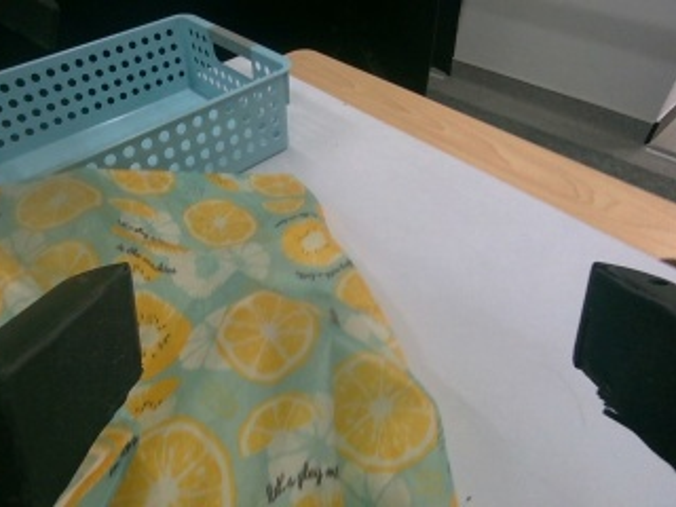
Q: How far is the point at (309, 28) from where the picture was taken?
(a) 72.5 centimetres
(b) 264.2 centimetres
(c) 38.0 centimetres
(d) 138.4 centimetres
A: (d) 138.4 centimetres
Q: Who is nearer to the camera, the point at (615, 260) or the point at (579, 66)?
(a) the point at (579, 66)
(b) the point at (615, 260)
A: (b) the point at (615, 260)
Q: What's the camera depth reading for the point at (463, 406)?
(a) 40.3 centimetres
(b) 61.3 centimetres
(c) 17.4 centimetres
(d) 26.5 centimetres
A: (d) 26.5 centimetres
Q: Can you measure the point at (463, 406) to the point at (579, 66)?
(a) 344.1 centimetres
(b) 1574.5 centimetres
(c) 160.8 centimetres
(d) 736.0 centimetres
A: (c) 160.8 centimetres
